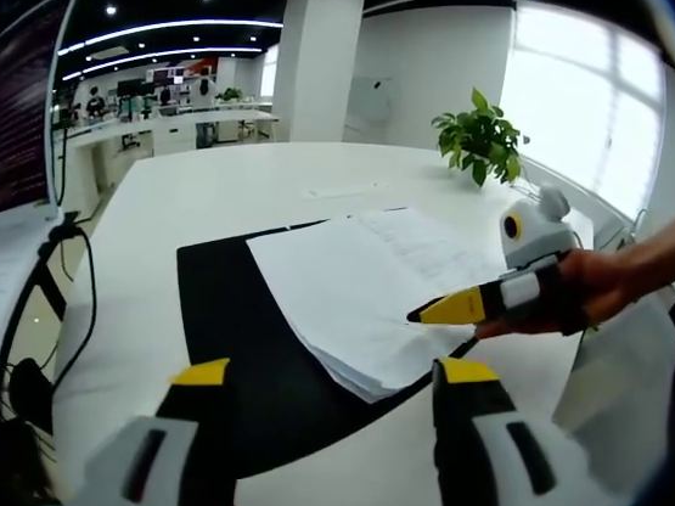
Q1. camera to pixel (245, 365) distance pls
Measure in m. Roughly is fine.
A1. Roughly 0.21 meters from the viewpoint.

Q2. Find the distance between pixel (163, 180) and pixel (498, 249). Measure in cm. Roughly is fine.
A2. Just about 85 centimeters.

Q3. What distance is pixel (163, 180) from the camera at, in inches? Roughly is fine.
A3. Roughly 22 inches.

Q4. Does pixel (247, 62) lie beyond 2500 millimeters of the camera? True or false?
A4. true

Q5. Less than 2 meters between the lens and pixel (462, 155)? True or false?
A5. true

